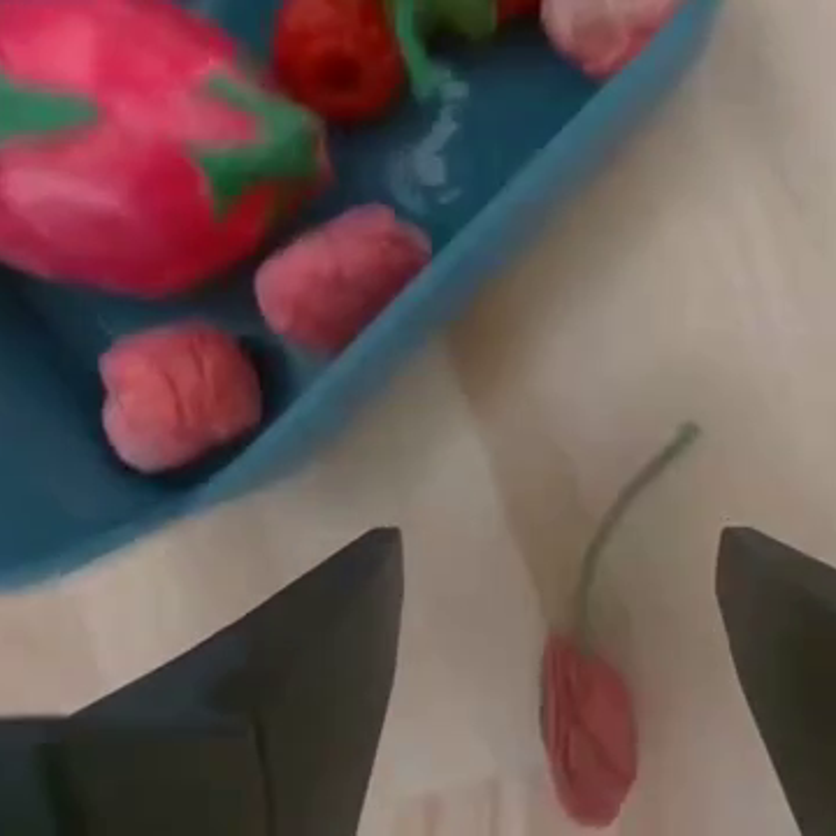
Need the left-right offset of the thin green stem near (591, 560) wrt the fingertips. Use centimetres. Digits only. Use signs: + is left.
-0.5
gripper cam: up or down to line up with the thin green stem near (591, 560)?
down
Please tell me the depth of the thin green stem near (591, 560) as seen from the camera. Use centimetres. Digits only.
13.4
